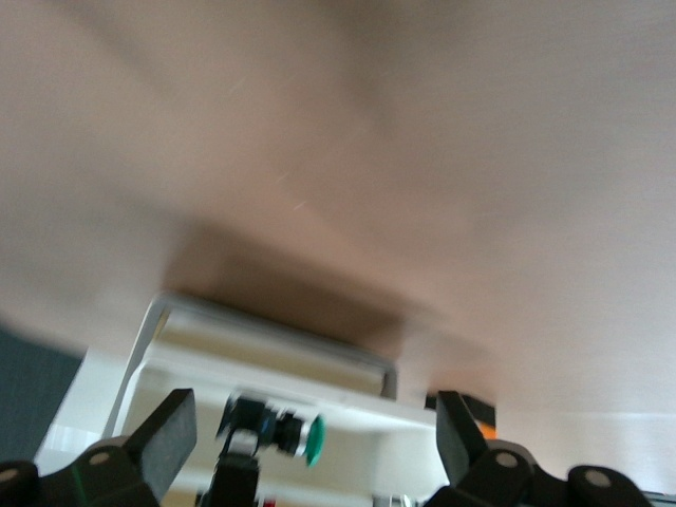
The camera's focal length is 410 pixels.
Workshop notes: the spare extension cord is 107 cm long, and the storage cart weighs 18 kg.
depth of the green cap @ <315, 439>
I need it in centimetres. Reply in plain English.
Relative to the camera, the green cap @ <315, 439> sits at a depth of 36.5 cm.
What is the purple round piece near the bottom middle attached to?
It's green, not purple, and is on a black fitting.
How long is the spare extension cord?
107 cm
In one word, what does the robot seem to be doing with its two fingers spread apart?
Reaching
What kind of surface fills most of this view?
A smooth, pale, slightly shiny surface with a pinkish-beige tint fills most of the view.
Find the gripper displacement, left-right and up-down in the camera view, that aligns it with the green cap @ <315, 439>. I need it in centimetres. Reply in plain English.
The alignment correction needed for the green cap @ <315, 439> in the gripper frame is 1.3 cm to the left and 11.8 cm down.
